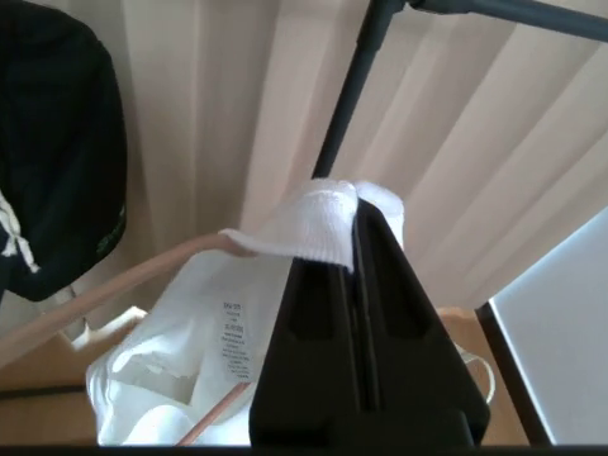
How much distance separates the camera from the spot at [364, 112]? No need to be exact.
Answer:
~766mm
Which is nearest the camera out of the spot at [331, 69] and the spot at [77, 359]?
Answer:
The spot at [331, 69]
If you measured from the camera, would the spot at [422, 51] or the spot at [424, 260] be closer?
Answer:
The spot at [422, 51]
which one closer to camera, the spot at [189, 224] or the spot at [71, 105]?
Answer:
The spot at [71, 105]
